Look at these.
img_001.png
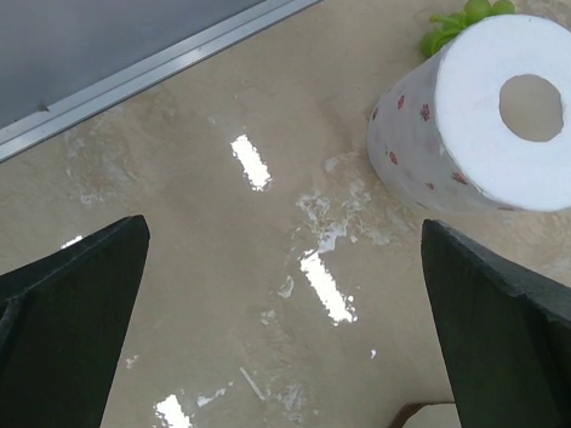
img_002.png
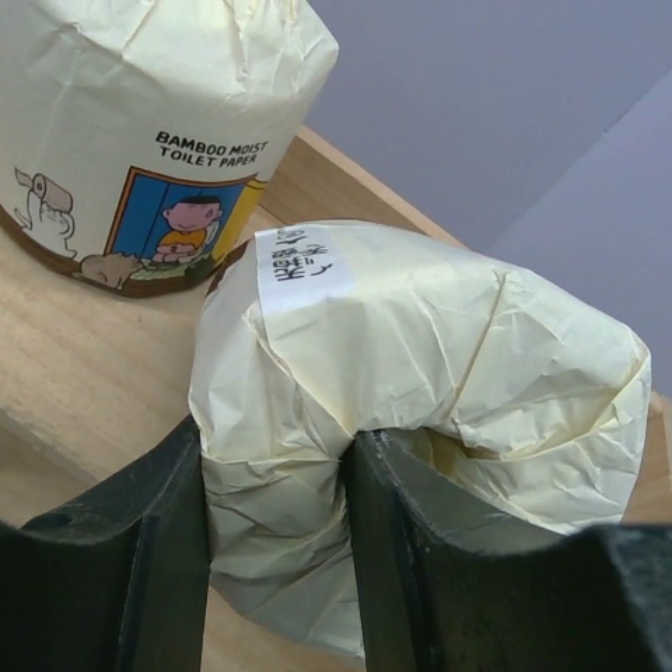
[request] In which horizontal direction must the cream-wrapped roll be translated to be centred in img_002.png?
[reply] right
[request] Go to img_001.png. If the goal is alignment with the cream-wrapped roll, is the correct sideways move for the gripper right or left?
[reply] right
